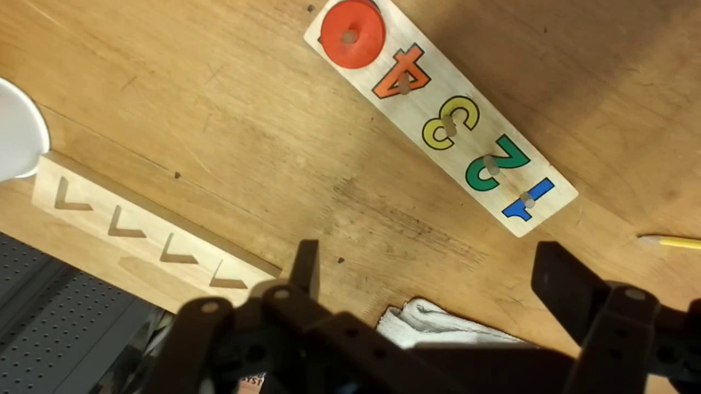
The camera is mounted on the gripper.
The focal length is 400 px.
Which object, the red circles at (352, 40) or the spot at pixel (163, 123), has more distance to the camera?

The more distant is the spot at pixel (163, 123).

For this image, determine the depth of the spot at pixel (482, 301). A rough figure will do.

It's about 35 centimetres away.

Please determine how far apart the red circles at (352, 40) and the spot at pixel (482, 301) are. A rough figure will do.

~24 centimetres

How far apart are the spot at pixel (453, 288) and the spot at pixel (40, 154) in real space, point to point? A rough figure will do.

Best guess: 36 centimetres.

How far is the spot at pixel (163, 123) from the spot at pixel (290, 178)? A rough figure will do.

Best guess: 10 centimetres.

